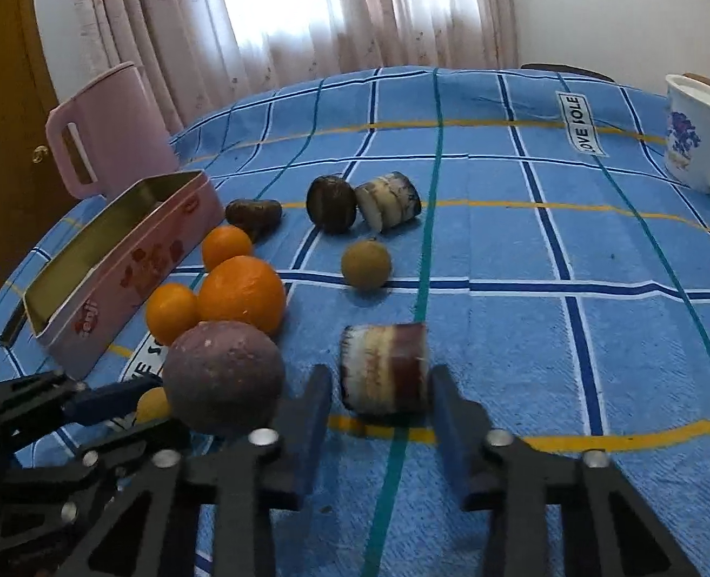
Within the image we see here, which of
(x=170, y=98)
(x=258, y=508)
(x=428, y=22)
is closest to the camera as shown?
(x=258, y=508)

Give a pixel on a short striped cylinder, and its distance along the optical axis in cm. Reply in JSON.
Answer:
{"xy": [385, 367], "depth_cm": 10.7}

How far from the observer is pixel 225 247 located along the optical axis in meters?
0.192

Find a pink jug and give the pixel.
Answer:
[106,129]

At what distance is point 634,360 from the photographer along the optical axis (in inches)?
4.02

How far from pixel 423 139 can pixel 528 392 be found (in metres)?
0.269

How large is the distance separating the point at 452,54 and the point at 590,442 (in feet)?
6.543

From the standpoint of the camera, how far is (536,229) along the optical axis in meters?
0.177

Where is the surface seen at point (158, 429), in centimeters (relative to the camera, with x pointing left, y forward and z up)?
(8.3, 11.2, -5.8)

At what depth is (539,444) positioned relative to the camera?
9.6cm

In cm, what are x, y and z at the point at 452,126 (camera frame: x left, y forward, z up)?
(-10.1, 31.0, 17.1)

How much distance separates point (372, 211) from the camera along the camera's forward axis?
0.650ft

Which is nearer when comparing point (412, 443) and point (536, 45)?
point (412, 443)

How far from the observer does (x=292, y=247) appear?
8.54 inches

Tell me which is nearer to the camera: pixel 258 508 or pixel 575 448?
pixel 258 508

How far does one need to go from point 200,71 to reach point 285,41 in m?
0.368

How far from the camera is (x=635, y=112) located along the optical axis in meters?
0.228

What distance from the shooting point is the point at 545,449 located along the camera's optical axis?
9.4cm

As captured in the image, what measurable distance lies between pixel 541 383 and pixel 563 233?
0.104 m
